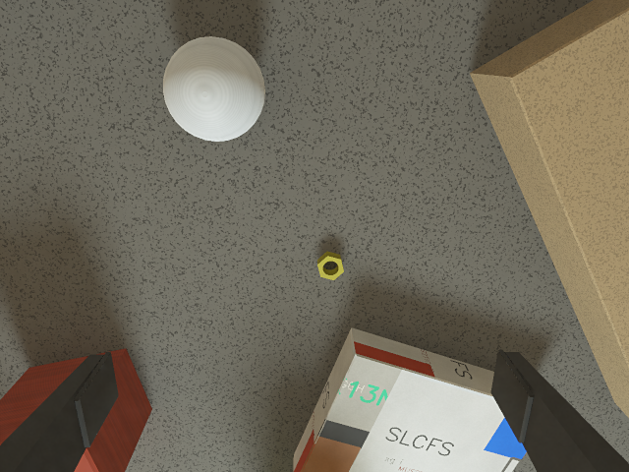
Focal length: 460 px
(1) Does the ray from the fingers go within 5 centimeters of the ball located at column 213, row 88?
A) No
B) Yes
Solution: A
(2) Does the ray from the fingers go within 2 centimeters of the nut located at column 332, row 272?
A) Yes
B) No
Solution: B
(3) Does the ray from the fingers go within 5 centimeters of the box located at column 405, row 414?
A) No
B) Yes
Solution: A
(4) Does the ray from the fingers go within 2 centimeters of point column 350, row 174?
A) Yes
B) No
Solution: B
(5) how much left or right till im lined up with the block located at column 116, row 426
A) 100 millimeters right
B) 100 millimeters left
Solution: B
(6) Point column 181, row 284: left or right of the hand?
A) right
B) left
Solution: B
